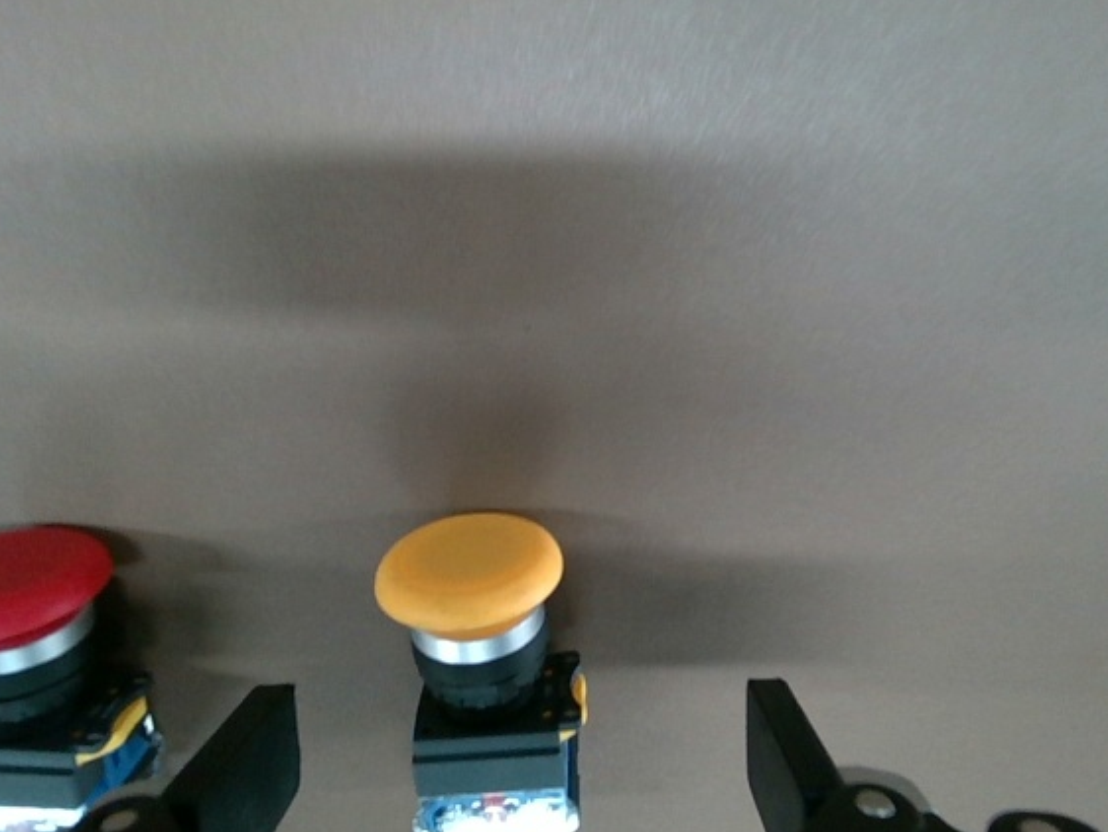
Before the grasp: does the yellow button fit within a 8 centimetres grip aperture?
yep
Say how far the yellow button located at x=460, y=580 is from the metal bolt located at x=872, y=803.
8.7 centimetres
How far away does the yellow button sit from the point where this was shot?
15.8 centimetres
